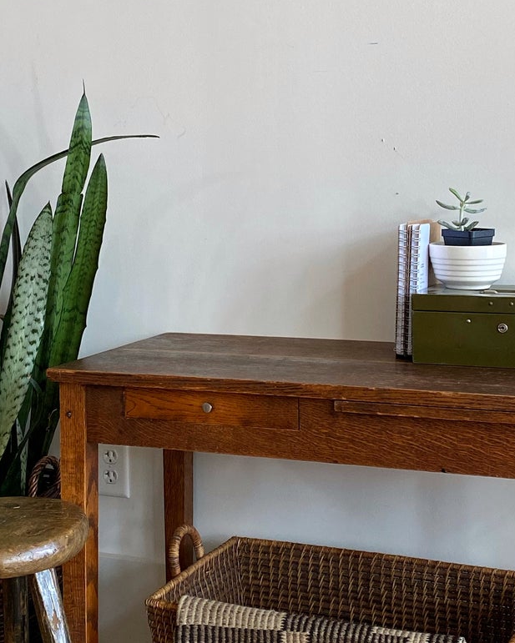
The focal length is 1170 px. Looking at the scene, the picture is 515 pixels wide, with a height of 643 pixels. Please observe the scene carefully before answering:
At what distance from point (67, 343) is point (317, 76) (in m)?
0.75

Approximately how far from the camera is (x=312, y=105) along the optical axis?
2.41 metres

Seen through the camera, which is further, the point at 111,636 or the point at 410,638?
the point at 111,636

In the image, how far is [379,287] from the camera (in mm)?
2408

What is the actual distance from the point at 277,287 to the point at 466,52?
24.2 inches

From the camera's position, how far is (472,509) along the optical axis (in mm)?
2387

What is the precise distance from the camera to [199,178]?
8.26ft

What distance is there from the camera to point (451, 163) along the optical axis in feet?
7.62

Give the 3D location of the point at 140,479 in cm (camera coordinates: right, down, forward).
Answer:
(-27, 36, 264)

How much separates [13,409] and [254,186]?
69 centimetres

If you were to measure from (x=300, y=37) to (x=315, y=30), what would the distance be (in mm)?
33

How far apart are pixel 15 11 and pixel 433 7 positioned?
3.18 feet

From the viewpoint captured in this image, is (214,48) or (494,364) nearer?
(494,364)

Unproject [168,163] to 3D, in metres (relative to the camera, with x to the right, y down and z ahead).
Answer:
(-0.20, -0.35, 2.54)

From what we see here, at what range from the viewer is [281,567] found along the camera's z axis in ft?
7.81

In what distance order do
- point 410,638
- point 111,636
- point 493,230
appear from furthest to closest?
point 111,636
point 493,230
point 410,638

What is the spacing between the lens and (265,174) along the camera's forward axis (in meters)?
2.47

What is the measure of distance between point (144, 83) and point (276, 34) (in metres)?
0.32

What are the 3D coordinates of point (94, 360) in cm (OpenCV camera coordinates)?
(-30, 7, 217)

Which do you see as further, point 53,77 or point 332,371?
point 53,77

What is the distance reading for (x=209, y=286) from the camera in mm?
2544

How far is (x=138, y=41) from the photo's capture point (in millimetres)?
2535

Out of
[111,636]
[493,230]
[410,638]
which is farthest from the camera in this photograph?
[111,636]
